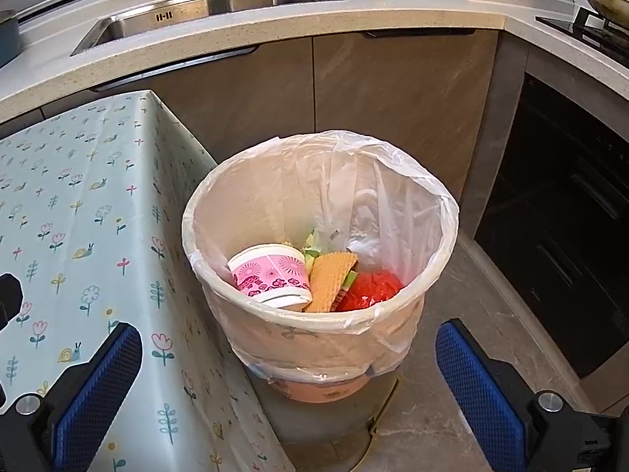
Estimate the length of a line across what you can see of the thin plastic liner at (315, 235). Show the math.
Actual size ≈ 27.8 cm
Edges: (255, 373), (361, 134)
Size in pixels = √((361 − 255)² + (373 − 134)²) = 261 px
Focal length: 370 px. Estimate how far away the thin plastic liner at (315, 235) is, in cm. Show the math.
Distance from the camera = focal length × actual size ÷ size in pixels = 370 × 27.8 ÷ 261 = 39.4 cm
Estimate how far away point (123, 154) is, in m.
0.384
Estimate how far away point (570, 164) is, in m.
0.650
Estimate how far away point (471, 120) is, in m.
0.877
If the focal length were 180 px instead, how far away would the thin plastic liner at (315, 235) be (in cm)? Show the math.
Distance from the camera = focal length × actual size ÷ size in pixels = 180 × 27.8 ÷ 261 = 19.2 cm
